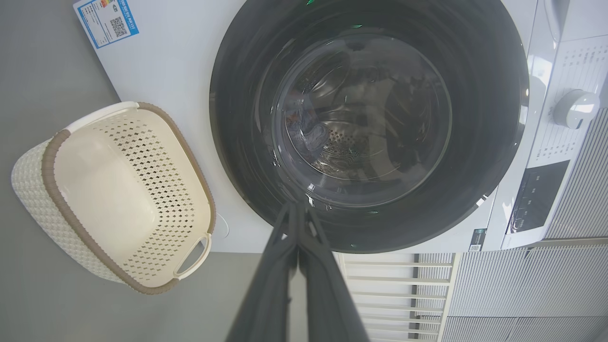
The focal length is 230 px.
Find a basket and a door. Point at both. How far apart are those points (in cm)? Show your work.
Basket: at (118, 199), depth ≈ 44.2 cm
Door: at (237, 118), depth ≈ 36.9 cm
Gap in the image plane ≈ 29.2 cm
Depth gap = 44.2 - 36.9 = 7.3 cm
Straight-line distance = √(gap in the image plane² + depth gap²) = √(29.2² + 7.3²) = 30.1 cm
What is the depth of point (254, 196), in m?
0.421
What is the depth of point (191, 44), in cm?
36.2
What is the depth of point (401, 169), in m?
0.406
